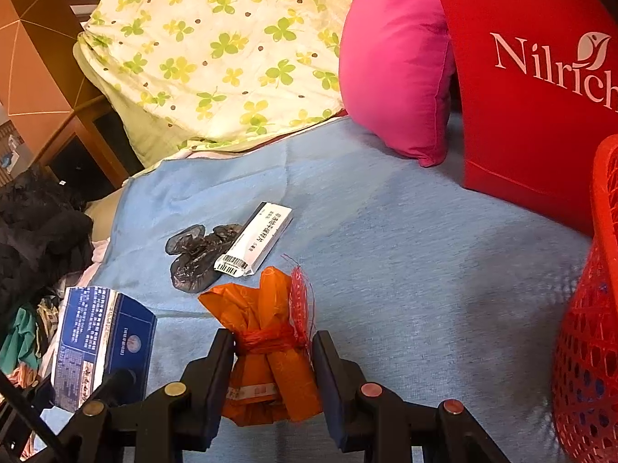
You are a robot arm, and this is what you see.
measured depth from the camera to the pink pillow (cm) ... 28
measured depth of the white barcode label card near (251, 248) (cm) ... 32
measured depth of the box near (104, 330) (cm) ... 15
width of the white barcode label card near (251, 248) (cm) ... 4
